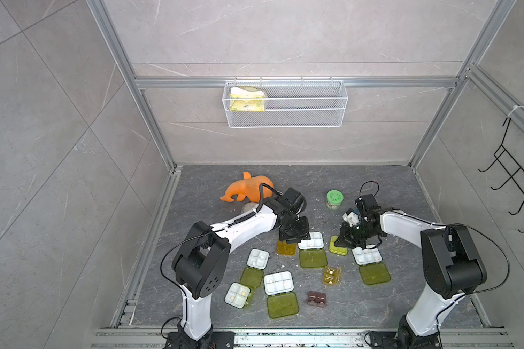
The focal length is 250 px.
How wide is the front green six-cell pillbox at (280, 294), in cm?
9.0
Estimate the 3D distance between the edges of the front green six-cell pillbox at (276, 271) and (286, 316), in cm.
14.3
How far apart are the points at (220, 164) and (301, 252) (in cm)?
59.8
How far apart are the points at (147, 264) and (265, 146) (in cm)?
68.3
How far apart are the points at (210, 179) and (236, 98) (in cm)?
43.0
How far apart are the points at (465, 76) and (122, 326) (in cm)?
143.3
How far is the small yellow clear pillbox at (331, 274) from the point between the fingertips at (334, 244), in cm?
11.0
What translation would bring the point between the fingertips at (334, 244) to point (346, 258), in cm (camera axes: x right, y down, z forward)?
4.2, 5.0, -0.5
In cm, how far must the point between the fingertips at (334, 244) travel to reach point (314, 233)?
8.6
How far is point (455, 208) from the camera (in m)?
1.00
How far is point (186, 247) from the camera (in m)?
0.52
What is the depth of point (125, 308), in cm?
84.3
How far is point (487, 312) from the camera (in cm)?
85.4
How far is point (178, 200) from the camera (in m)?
1.11
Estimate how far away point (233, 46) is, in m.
0.85
